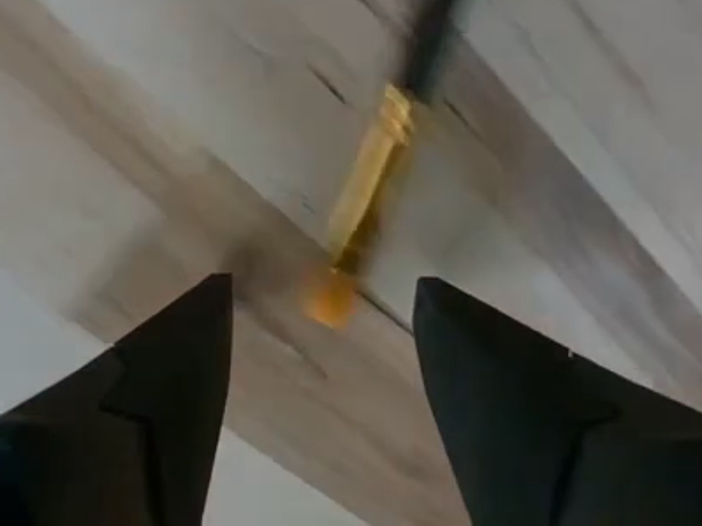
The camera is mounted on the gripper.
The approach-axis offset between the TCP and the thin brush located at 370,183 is 1 cm.
